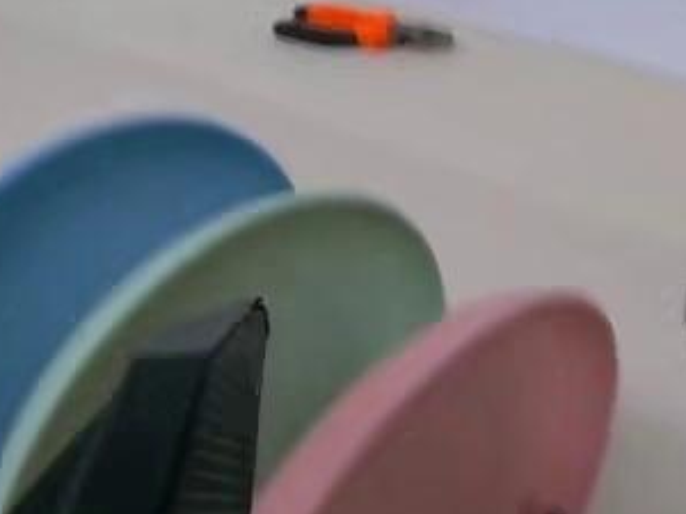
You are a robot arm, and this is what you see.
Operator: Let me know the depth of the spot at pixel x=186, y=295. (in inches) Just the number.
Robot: 9.2
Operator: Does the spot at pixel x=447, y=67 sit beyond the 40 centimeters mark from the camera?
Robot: Yep
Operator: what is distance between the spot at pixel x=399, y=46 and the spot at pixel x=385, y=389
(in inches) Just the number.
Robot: 22.0
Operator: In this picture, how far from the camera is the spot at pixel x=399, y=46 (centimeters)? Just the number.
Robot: 71.3
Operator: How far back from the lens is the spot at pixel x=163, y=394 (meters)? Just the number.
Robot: 0.075
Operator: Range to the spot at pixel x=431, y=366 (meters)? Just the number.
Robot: 0.196
